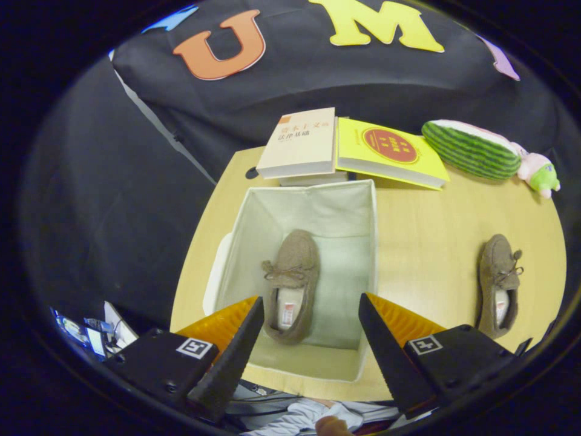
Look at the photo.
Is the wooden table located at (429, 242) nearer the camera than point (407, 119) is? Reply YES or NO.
YES
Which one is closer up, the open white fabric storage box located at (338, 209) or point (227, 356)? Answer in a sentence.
Point (227, 356) is closer to the camera.
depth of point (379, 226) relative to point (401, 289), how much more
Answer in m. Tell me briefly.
Approximately 0.086 meters.
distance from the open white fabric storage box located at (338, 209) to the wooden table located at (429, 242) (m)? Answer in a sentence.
They're about 0.200 meters apart.
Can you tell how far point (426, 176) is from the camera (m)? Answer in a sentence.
I'd estimate 0.319 meters.
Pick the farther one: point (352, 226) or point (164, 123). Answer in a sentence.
The farther one is point (164, 123).
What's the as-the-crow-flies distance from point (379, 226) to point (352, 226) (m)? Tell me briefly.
About 0.077 meters apart.
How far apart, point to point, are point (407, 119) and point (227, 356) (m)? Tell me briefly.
0.713 meters
